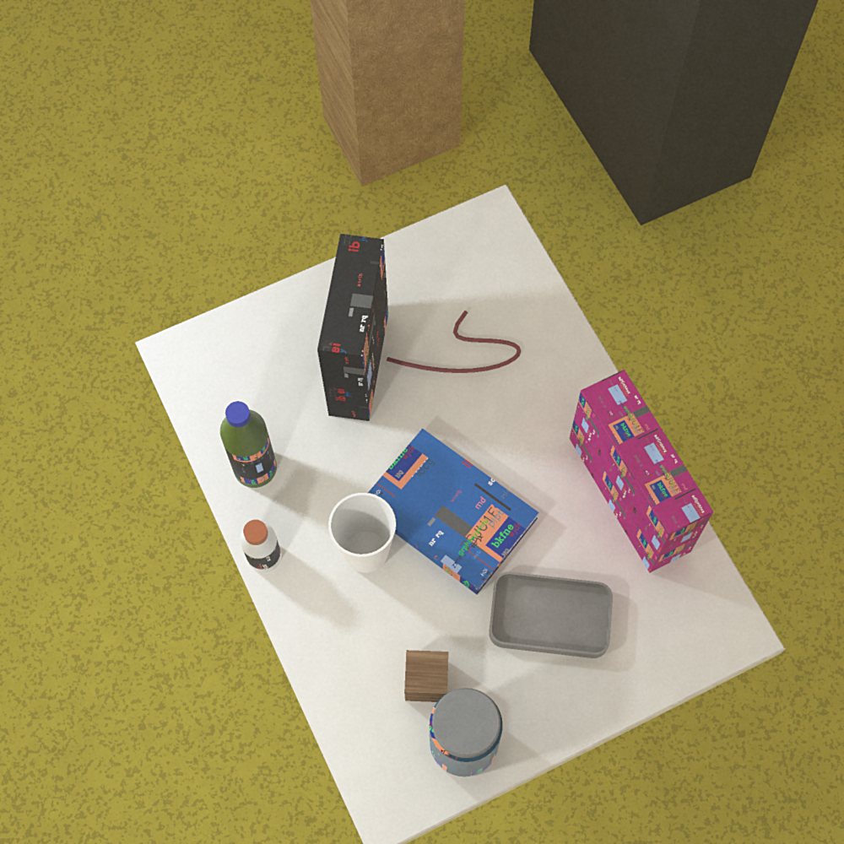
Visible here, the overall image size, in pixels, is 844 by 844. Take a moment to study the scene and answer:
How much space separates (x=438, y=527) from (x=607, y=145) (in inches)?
59.16

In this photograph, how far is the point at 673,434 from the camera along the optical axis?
2.91 meters

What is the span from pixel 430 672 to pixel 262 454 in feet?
1.15

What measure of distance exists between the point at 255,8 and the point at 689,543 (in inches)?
81.21

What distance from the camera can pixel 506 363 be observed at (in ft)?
6.42

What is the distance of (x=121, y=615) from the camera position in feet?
9.09

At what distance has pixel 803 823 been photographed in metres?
2.61

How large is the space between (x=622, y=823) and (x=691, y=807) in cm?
13.4

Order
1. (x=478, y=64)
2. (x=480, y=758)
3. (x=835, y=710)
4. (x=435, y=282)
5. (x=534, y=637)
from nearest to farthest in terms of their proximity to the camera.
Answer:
(x=480, y=758)
(x=534, y=637)
(x=435, y=282)
(x=835, y=710)
(x=478, y=64)

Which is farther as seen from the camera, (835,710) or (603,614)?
(835,710)

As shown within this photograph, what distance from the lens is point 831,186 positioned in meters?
3.14

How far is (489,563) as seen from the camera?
5.986ft

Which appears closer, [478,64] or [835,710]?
[835,710]

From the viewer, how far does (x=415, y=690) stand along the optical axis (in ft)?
5.68

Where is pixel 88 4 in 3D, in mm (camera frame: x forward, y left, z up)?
(3355, 799, 999)

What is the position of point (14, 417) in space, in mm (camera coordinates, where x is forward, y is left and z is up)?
(2938, 853, 10)

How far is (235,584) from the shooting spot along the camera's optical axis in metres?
2.79
